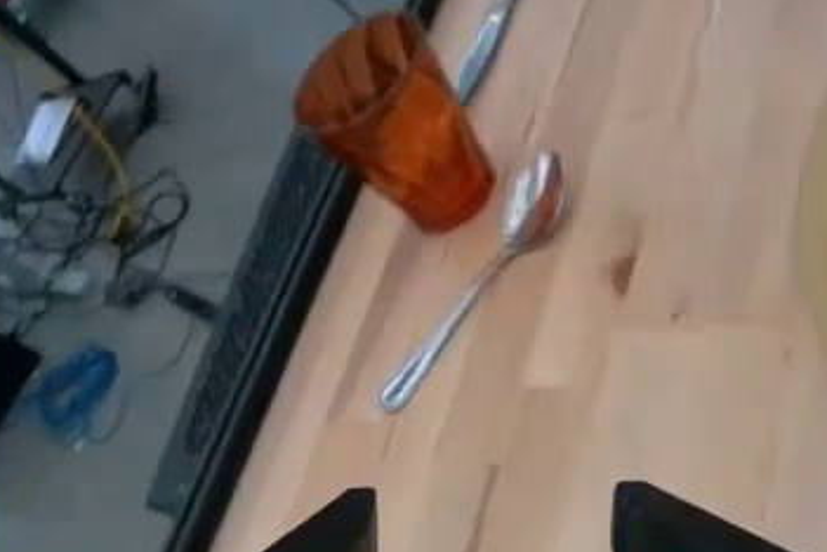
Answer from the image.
(1) Distance of the spoon seen at <533, 206> relative to the silverware seen at <486, 38>?
Solution: about 19.6 cm
(2) Which one is more in the foreground, the silverware seen at <486, 38> or the cup seen at <382, 116>?
Solution: the cup
(3) Quick check: width of the cup seen at <382, 116>?
Solution: about 7.8 cm
(4) What length does the cup seen at <382, 116> have?
Solution: about 13.0 cm
